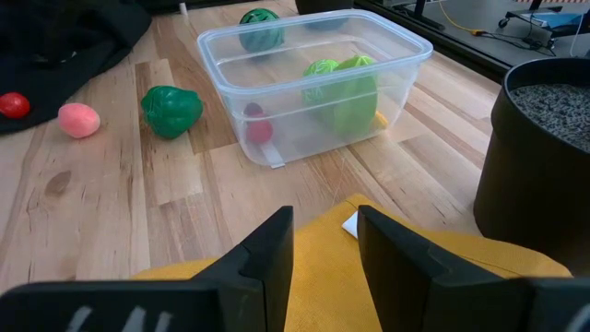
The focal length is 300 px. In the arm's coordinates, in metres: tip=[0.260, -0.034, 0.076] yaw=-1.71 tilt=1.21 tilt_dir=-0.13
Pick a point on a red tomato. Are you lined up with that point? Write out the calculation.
Red tomato: at (15, 106)
Going straight down, the gripper lands at: (322, 317)
Error right in the picture: about -0.296 m
Error up in the picture: about 0.193 m
Picture right, in the arm's axes = (cos(yaw), sin(yaw)) = (cos(-1.71), sin(-1.71)) = (-0.139, -0.990)
Picture up, in the arm's axes = (-sin(yaw), cos(yaw)) = (0.990, -0.139)
Move = error right * picture right + error up * picture up = -0.296 * (-0.139, -0.990) + 0.193 * (0.990, -0.139) = (0.232, 0.266) m
Goal = tip + move = (0.260, -0.034) + (0.232, 0.266) = (0.492, 0.232) m
Distance to move = sqrt(0.232^2 + 0.266^2) = 0.353 m
Lined up (within 0.02 m)? 0.353 >= 0.02, so no
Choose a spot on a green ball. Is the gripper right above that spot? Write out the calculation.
Green ball: at (256, 41)
Going straight down, the gripper lands at: (322, 317)
Error right in the picture: about -0.052 m
Error up in the picture: about 0.225 m
Picture right, in the arm's axes = (cos(yaw), sin(yaw)) = (cos(-1.71), sin(-1.71)) = (-0.139, -0.990)
Picture up, in the arm's axes = (-sin(yaw), cos(yaw)) = (0.990, -0.139)
Move = error right * picture right + error up * picture up = -0.052 * (-0.139, -0.990) + 0.225 * (0.990, -0.139) = (0.230, 0.020) m
Goal = tip + move = (0.260, -0.034) + (0.230, 0.020) = (0.490, -0.014) m
Distance to move = sqrt(0.230^2 + 0.020^2) = 0.231 m
Lined up (within 0.02 m)? 0.231 >= 0.02, so no
